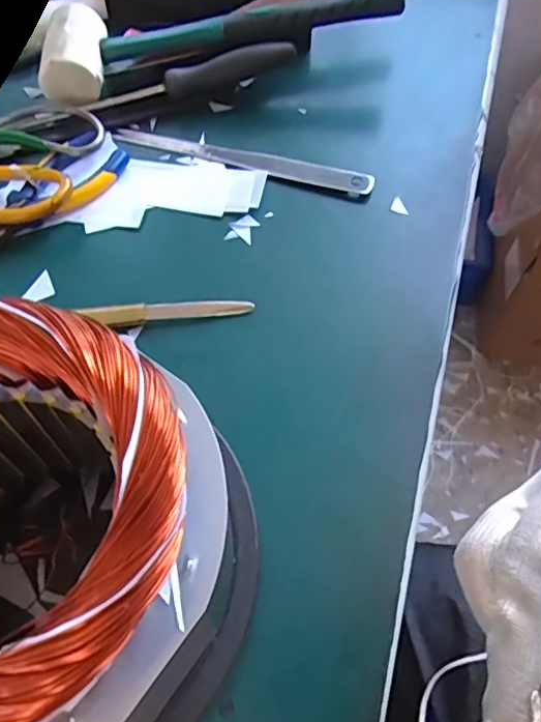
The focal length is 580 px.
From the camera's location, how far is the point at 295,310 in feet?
1.220

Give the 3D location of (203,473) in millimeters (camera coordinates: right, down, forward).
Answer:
(-23, 39, 202)

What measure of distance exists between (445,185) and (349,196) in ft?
0.233

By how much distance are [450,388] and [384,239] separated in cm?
85.1

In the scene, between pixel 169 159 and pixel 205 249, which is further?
pixel 169 159

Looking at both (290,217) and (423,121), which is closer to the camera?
(290,217)

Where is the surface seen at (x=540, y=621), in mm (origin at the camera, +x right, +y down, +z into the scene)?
(70, 67, 153)

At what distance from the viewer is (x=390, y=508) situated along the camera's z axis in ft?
1.016

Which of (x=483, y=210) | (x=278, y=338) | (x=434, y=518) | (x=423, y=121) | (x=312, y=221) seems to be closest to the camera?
(x=278, y=338)

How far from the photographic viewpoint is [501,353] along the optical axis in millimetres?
1220

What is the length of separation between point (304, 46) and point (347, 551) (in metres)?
0.421

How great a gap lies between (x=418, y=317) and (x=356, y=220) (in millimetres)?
87

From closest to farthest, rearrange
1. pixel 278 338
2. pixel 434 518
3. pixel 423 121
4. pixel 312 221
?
pixel 278 338 → pixel 312 221 → pixel 423 121 → pixel 434 518

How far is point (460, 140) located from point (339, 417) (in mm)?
252

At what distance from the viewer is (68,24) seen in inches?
17.47

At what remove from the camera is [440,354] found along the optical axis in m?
0.353

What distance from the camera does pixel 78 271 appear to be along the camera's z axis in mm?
386

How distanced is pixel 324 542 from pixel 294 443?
0.180 feet

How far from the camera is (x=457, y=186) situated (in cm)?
41.5

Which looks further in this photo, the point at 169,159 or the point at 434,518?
the point at 434,518

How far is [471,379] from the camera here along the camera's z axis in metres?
1.196

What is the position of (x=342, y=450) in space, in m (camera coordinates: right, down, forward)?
(0.041, 0.050, 0.326)

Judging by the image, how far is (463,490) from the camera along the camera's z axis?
1080 mm
